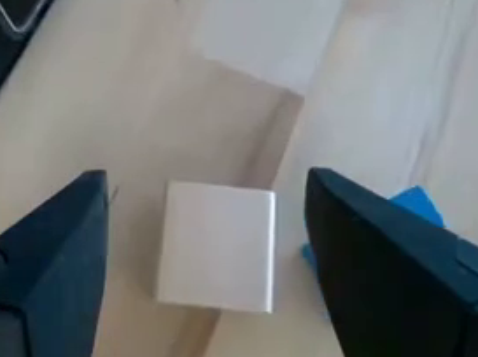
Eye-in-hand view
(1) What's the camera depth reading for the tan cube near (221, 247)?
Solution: Along the camera's viewing axis, the tan cube near (221, 247) is 145 millimeters out.
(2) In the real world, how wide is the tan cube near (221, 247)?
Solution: From the image, the width of the tan cube near (221, 247) is estimated at 28 millimeters.
